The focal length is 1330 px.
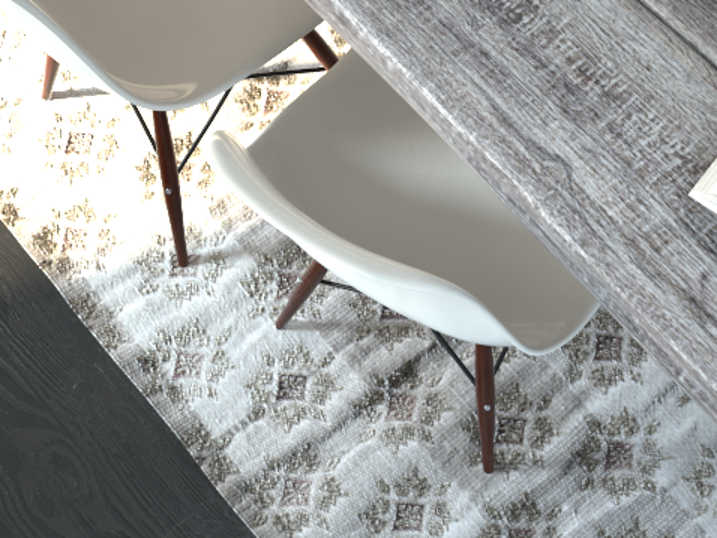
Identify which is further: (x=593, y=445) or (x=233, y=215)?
(x=233, y=215)

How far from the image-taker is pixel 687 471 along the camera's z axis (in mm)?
1917

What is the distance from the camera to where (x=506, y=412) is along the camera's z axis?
6.44 ft

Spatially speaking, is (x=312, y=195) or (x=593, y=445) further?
(x=593, y=445)

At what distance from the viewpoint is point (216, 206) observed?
2.12 meters

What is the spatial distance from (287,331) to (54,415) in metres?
0.37

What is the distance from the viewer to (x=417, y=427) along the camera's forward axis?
1.96 m

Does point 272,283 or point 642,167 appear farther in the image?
point 272,283

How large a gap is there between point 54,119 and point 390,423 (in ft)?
2.49

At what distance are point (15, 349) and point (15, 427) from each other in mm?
126

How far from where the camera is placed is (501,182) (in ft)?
4.16

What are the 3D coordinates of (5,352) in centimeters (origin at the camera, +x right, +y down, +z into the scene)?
(-55, 13, 205)

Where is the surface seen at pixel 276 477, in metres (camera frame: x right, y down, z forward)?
(-0.12, 0.31, 1.94)

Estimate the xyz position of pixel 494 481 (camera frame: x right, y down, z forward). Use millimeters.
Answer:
(198, 311, 1925)

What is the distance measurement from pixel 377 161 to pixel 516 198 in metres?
0.45

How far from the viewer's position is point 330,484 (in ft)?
6.34

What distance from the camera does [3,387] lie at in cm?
203

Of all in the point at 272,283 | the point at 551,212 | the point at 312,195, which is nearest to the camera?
the point at 551,212

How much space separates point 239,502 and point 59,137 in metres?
0.69

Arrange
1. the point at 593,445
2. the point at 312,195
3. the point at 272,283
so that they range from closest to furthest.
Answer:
the point at 312,195, the point at 593,445, the point at 272,283

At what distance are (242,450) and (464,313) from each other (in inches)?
26.8

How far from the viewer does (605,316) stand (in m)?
2.02

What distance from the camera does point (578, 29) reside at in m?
1.31
